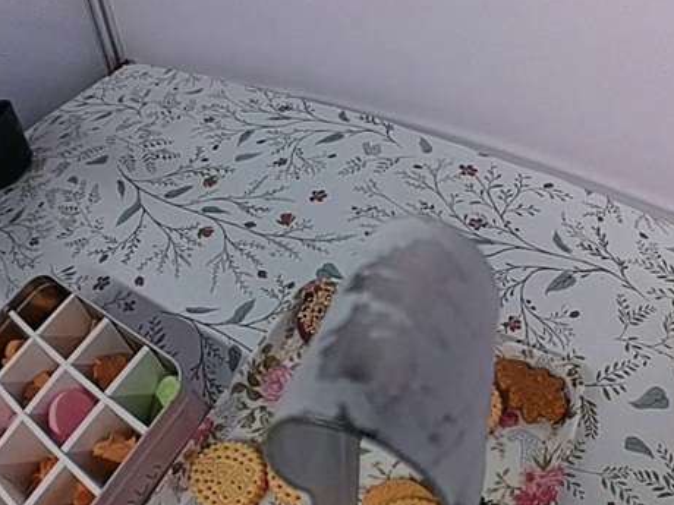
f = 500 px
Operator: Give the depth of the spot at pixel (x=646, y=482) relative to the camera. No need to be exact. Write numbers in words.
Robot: twenty-five centimetres
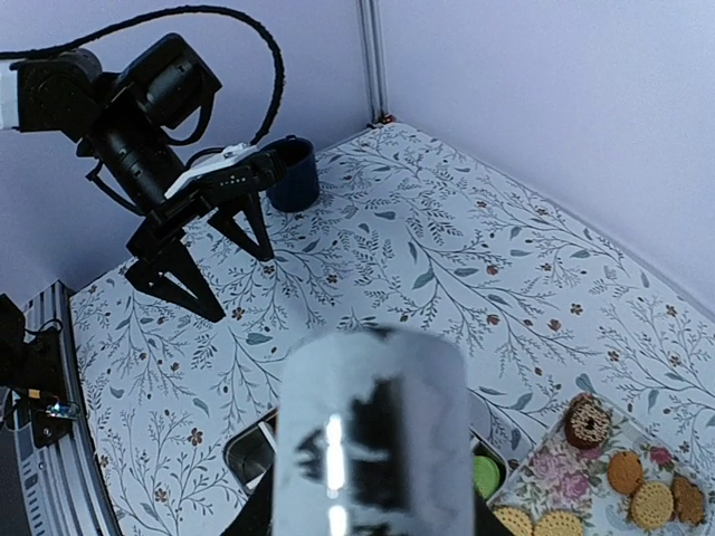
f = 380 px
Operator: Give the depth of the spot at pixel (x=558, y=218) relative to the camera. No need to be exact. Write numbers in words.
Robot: fifty centimetres
